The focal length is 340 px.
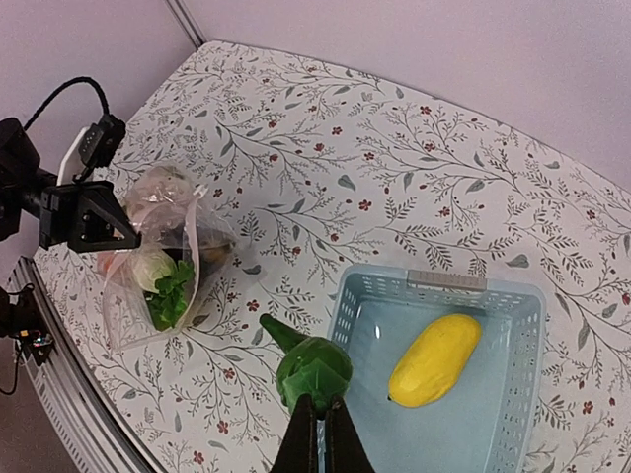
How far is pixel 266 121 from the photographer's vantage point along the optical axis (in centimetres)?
55.8

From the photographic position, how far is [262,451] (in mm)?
63

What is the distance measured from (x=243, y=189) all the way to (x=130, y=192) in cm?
17.3

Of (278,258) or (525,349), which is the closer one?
(525,349)

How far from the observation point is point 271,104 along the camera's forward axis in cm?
57.5

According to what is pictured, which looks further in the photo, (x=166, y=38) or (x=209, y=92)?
(x=166, y=38)

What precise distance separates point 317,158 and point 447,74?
0.241 meters

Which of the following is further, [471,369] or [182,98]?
[182,98]

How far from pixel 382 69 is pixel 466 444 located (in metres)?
0.567

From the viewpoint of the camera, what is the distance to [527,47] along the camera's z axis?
1.029 feet

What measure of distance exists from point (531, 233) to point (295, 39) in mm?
538

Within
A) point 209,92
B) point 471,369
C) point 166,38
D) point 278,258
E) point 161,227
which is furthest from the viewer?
point 166,38

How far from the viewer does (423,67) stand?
46.2 centimetres

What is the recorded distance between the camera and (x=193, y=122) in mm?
612

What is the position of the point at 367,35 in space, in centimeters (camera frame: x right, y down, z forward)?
(8.4, -32.3, 47.1)

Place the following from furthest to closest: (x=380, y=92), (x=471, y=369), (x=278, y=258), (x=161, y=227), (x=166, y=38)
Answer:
(x=166, y=38)
(x=380, y=92)
(x=278, y=258)
(x=161, y=227)
(x=471, y=369)

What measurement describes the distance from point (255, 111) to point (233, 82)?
0.122 m

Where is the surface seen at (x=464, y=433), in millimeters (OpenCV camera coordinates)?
(167, 220, 308)

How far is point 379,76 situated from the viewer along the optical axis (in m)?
0.540

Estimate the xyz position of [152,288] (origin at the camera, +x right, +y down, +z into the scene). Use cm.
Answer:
(-18.5, 6.0, 35.0)

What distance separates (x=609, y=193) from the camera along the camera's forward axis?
36.0cm

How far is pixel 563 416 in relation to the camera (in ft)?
0.921

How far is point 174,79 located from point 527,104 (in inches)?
29.21
